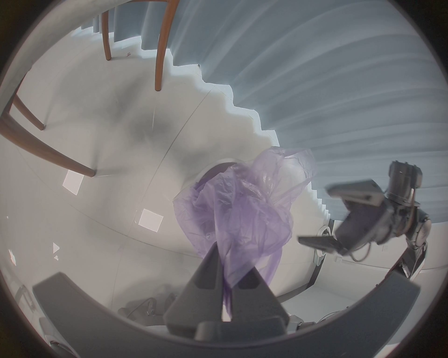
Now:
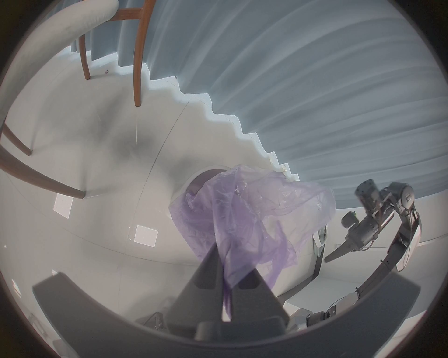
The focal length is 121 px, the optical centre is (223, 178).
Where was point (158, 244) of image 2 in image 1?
[161, 230]
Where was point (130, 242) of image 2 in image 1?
[134, 225]
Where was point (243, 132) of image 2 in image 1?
[262, 128]
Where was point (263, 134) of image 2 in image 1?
[281, 132]
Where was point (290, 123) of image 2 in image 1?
[311, 126]
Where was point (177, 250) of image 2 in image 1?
[180, 239]
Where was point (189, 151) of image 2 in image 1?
[204, 142]
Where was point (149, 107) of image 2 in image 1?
[169, 92]
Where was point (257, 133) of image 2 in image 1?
[276, 131]
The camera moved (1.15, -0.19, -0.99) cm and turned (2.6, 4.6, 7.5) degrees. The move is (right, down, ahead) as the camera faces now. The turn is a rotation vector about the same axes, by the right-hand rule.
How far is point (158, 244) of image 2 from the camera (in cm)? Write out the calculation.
In image 1: (161, 230)
Lens distortion: too large to triangulate
Depth by eye ≈ 39.4 cm
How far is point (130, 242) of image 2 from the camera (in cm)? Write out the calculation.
In image 1: (134, 225)
Lens distortion: too large to triangulate
Depth by eye ≈ 34.0 cm
